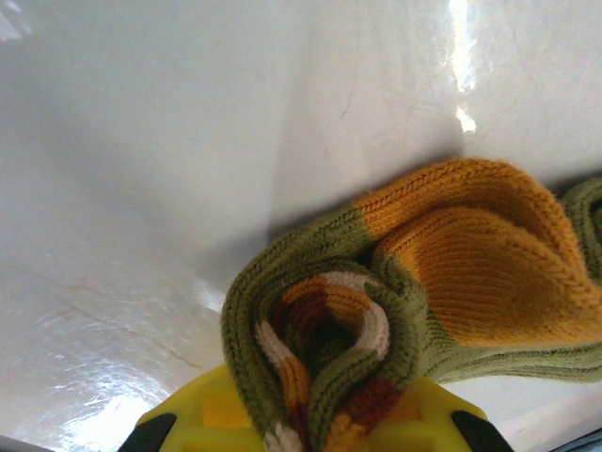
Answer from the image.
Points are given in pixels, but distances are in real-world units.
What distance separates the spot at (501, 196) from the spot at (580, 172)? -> 3.0 cm
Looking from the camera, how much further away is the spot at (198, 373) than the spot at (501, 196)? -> 2.9 cm
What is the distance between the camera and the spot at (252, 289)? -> 7.2 cm
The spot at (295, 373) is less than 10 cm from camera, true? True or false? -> True
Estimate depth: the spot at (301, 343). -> 7.3 cm
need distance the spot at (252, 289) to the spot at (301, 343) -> 1.4 cm
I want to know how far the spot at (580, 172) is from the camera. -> 8.5 cm
